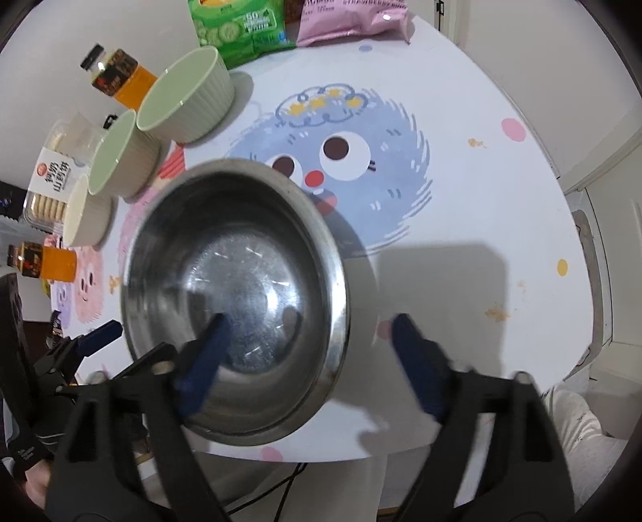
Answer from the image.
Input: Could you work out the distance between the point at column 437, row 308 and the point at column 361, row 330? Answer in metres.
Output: 0.052 metres
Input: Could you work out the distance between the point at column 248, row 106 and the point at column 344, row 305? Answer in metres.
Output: 0.223 metres
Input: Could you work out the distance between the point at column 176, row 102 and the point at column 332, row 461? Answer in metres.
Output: 0.415 metres
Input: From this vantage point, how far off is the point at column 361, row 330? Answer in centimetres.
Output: 15.6 centimetres
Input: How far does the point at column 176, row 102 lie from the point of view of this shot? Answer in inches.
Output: 9.4 inches
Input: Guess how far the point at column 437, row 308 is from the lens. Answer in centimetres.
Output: 14.2 centimetres
